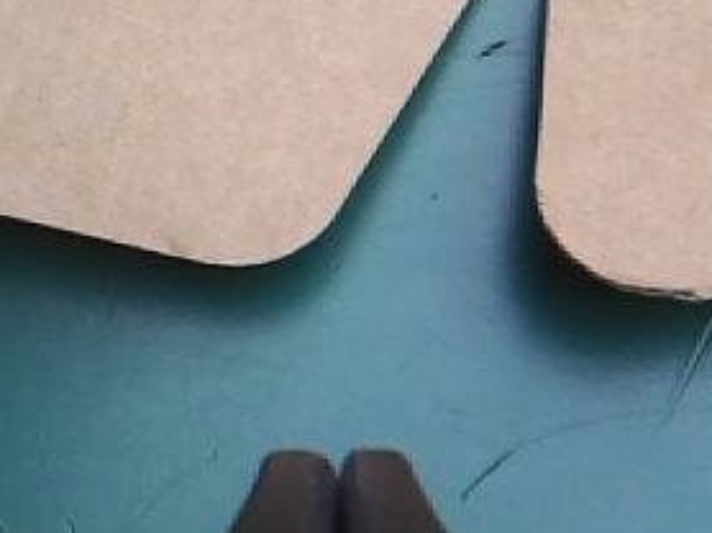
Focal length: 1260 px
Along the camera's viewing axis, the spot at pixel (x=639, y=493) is 214 mm out.
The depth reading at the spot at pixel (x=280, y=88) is 226 mm.
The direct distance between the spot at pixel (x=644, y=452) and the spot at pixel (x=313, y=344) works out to 58 mm.
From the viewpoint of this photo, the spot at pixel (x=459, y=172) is 228 mm away.
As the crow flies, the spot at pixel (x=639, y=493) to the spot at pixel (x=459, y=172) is 63 mm.
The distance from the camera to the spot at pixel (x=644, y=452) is 216 mm.
